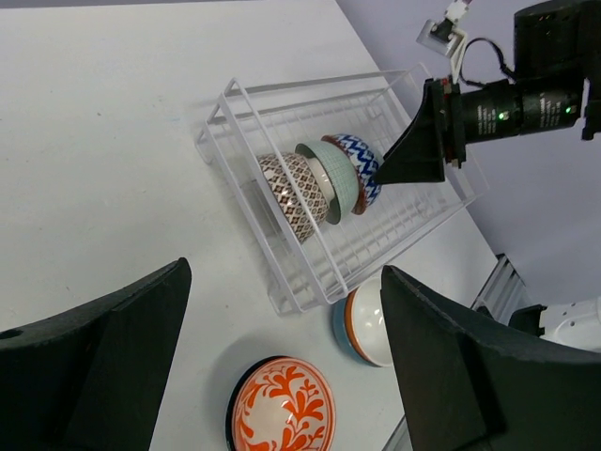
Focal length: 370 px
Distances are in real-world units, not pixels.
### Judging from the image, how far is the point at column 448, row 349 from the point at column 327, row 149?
As the crow flies, the point at column 448, row 349 to the point at column 327, row 149 is 371 mm.

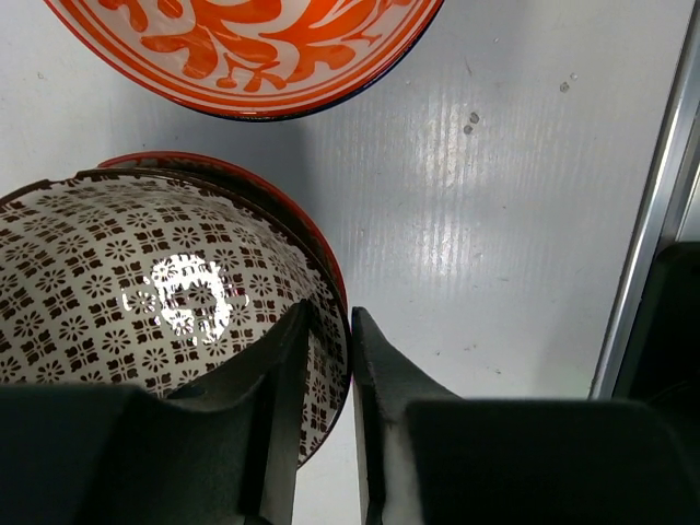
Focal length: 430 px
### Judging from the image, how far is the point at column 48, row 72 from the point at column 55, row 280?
As the crow flies, the point at column 48, row 72 to the point at column 55, row 280 is 91 mm.

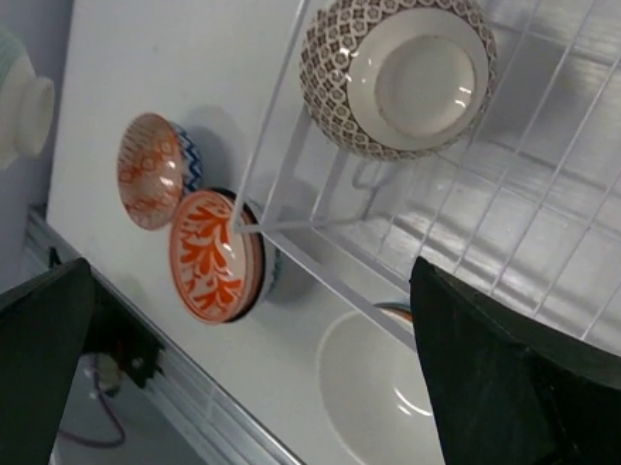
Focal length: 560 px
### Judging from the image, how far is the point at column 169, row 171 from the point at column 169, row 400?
As the crow flies, the point at column 169, row 171 to the point at column 169, row 400 is 268 mm.

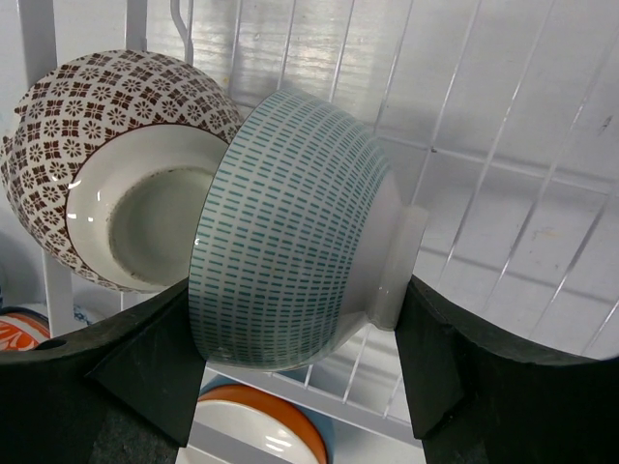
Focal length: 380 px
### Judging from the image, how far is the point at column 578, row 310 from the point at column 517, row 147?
As the crow flies, the point at column 578, row 310 to the point at column 517, row 147 is 108 mm.

